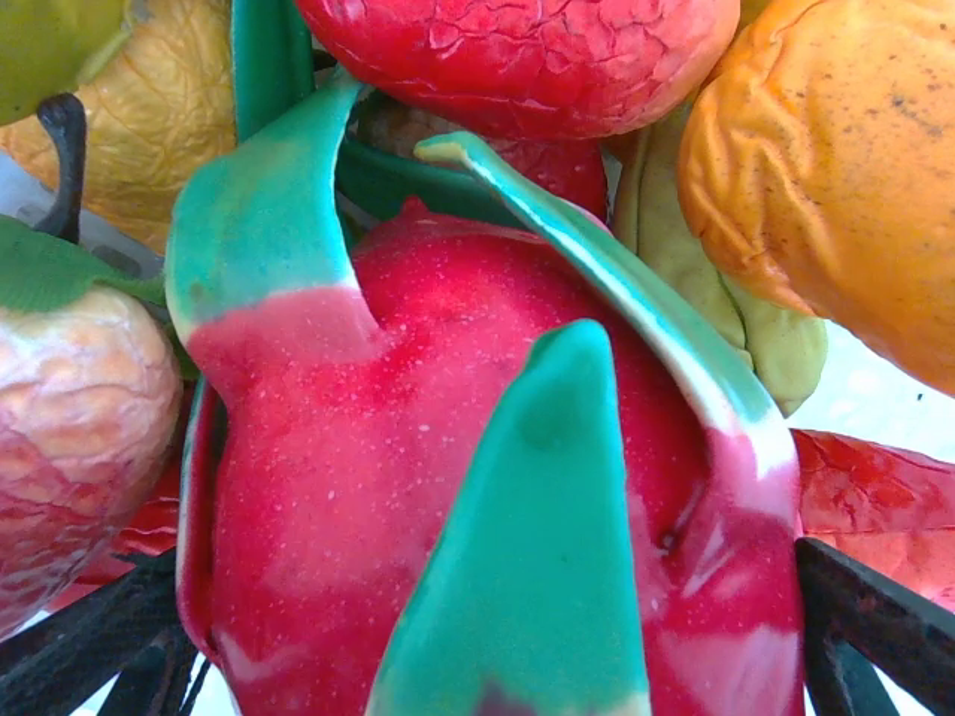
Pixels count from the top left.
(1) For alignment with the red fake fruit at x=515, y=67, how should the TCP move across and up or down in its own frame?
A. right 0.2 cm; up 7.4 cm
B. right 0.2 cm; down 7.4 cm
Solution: A
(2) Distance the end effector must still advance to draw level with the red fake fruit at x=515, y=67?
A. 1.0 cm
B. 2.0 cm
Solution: B
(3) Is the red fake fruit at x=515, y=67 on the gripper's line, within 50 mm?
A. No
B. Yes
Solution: A
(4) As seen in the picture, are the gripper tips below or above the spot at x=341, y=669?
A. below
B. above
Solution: B
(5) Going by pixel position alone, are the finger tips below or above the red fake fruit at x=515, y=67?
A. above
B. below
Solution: B
